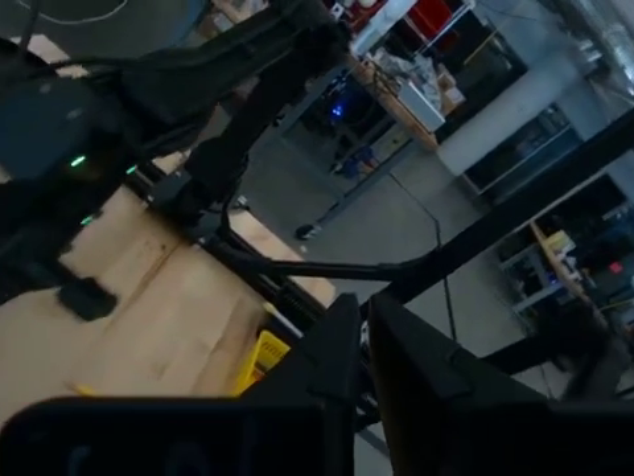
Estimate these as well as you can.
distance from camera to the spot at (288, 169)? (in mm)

I'd say 3160 millimetres.

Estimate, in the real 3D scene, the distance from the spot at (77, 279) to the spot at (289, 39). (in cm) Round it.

roughly 31 centimetres

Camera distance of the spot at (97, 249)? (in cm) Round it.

60 centimetres.

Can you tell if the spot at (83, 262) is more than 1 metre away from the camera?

no

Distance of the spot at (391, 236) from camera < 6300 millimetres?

yes

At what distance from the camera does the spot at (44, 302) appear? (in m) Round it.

0.50 metres or so.

